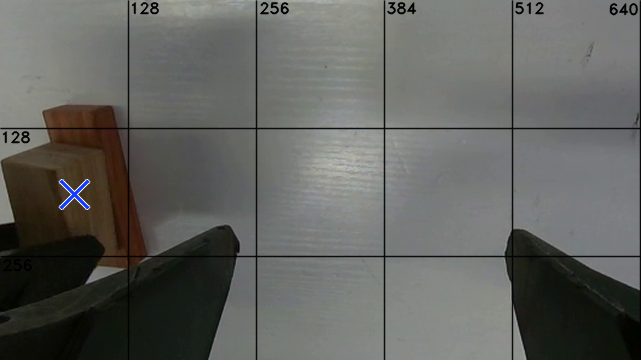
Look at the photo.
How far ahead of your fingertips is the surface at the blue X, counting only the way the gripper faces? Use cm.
Approx. 5.6 cm.
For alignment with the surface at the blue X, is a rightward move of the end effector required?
Nope
